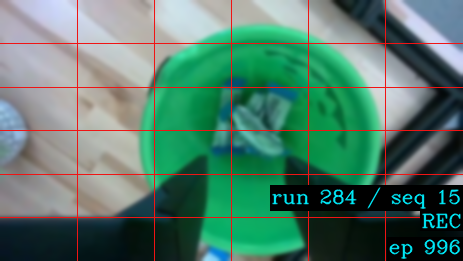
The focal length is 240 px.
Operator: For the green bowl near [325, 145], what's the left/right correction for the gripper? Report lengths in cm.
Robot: right by 7.6cm
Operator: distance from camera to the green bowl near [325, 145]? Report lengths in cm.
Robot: 21.3cm
